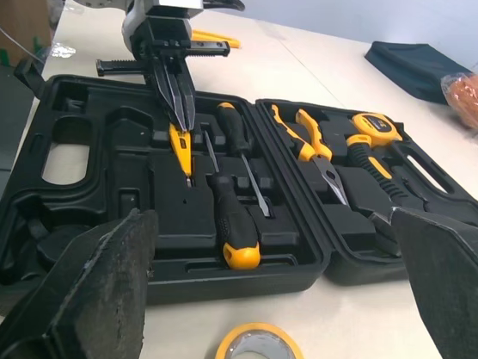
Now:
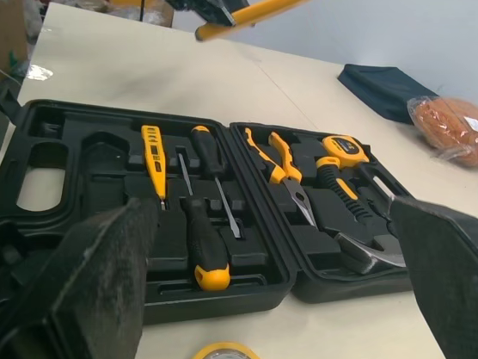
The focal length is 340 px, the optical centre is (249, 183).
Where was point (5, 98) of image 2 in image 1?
[29, 71]
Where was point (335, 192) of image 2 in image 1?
[368, 171]
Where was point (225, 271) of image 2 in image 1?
[255, 249]
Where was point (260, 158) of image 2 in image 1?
[288, 136]
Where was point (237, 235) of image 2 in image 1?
[266, 213]
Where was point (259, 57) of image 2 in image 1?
[282, 35]
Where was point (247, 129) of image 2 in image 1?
[273, 106]
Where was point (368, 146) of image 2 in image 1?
[401, 124]
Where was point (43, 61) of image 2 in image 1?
[66, 39]
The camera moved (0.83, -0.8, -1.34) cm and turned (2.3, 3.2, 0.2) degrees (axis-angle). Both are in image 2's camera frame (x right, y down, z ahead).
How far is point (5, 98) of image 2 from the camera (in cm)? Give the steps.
In image 1: (29, 71)
Lens distortion: small
Without the rotation = (29, 71) rotated by (-2.3, -3.2, -0.2) degrees = (4, 83)
Shift in y = 83 - 98 = -15 px
Pixels from centre = 83 - 183 = -100 px
Depth = (focal length * move down - pixels from centre * move ahead) / shift = (340 * (-0.8) - (-100) * (-1.34)) / (-15) = (-272 - 134) / (-15) = -406 / (-15) = 27.1 cm
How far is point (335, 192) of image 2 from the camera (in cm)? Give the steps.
In image 1: (368, 171)
Lens distortion: small
Without the rotation = (368, 171) rotated by (-2.3, -3.2, -0.2) degrees = (347, 184)
Shift in x = 347 - 335 = 12 px
Pixels from centre = 347 - 249 = 98 px
Depth = (focal length * move right - pixels from centre * move ahead) / shift = (340 * 0.83 - 98 * (-1.34)) / 12 = (282.2 - (-131.32)) / 12 = 413.52 / 12 = 34.5 cm
